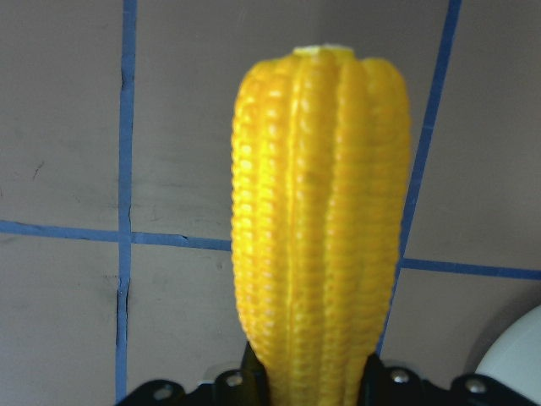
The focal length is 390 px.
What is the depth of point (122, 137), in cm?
30.8
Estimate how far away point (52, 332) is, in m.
0.354
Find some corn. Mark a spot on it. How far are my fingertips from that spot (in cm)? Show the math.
Where the fingertips would meet: pixel (302, 344), depth ≈ 16.0 cm
Corn: pixel (319, 139), depth ≈ 9.1 cm
Ahead = object depth − fingertip depth = 9.1 − 16.0 = -6.9 cm
Right of the fingertips ≈ -0.1 cm
Down from the fingertips ≈ -7.3 cm
Straight-line distance = √(ahead² + right² + down²) = √((-6.9)² + (-0.1)² + (-7.3)²) = 10.0 cm
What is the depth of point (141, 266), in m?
0.339
